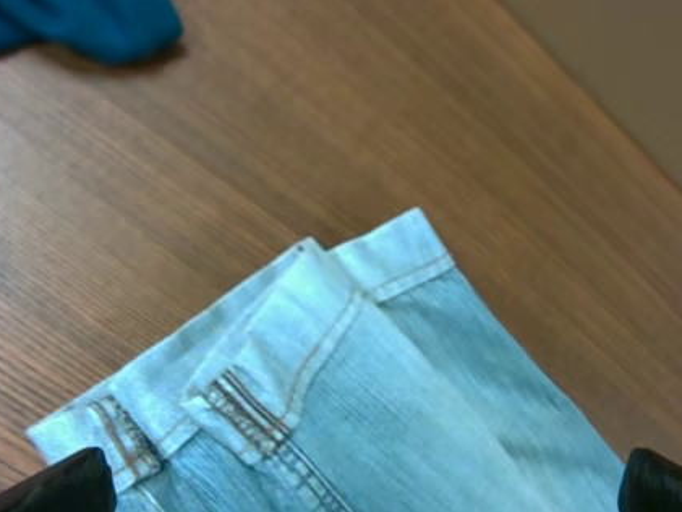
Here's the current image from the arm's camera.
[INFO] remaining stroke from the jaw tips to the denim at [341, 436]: 8.4 cm
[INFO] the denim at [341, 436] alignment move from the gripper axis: left by 1.1 cm, down by 6.6 cm
